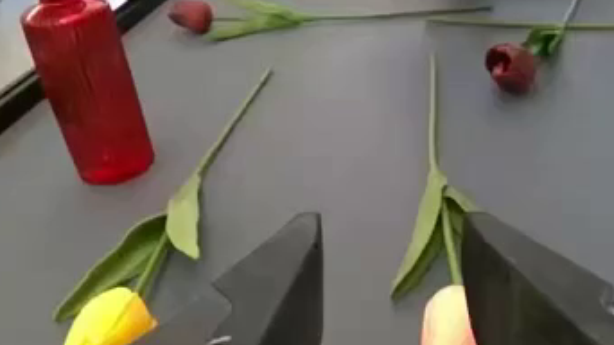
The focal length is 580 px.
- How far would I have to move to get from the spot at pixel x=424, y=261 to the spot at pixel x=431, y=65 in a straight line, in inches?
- ~9.4 inches
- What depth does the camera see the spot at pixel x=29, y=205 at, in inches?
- ~15.2 inches
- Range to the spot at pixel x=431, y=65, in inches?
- ~19.2 inches
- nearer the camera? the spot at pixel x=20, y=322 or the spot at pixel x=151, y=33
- The spot at pixel x=20, y=322
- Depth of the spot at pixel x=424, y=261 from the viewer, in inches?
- ~11.8 inches
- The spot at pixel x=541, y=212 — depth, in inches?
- ~12.8 inches
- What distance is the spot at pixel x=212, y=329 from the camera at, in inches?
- ~2.6 inches
